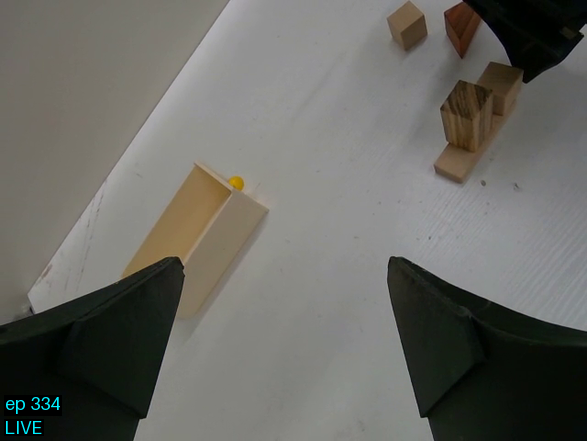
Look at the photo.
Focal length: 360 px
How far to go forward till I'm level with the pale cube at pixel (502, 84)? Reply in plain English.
The fingertips would come level with the pale cube at pixel (502, 84) after a forward move of 20.9 cm.
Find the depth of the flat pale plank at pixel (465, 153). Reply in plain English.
The camera is separated from the flat pale plank at pixel (465, 153) by 33.9 cm.
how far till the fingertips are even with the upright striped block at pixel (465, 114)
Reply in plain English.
The forward distance from the fingertips along the tool axis to the upright striped block at pixel (465, 114) is 17.0 cm.
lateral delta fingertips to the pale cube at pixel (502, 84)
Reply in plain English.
In the left-right direction, the pale cube at pixel (502, 84) is displaced from the claw by 18.7 cm right.
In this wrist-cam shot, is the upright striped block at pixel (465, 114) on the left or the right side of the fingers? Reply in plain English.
In this image, the upright striped block at pixel (465, 114) sits on the gripper's right.
